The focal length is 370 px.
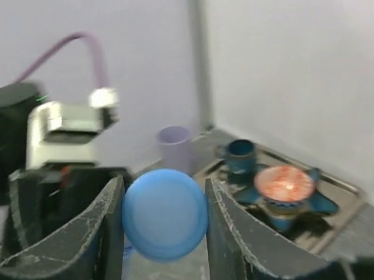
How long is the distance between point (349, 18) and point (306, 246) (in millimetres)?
444

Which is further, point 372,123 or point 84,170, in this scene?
point 372,123

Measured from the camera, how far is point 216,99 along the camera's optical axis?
1128 millimetres

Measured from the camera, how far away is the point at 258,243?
86 mm

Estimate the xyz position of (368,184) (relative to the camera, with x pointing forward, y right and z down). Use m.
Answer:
(0.832, 0.399, 0.097)

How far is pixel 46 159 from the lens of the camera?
1.019 ft

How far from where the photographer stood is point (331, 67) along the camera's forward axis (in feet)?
2.579

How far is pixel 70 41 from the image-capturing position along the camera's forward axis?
809 mm

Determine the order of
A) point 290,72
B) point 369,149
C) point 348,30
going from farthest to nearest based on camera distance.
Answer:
point 290,72 > point 369,149 > point 348,30

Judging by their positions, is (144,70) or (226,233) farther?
(144,70)

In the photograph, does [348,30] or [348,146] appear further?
[348,146]

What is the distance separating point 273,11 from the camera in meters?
0.840

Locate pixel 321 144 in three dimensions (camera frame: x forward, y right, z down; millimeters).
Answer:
(889, 315, 10)

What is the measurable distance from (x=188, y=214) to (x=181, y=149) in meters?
0.743

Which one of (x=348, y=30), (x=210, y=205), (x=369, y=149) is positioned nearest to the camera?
(x=210, y=205)

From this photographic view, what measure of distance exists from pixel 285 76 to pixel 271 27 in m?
0.120

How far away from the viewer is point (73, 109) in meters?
0.295

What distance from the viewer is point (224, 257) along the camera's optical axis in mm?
98

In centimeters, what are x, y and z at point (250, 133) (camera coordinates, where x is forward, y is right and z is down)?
(107.2, 18.0, -2.1)

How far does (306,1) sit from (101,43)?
46.0cm

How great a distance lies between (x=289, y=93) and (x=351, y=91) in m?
0.158

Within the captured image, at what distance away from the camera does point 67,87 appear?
85.5cm
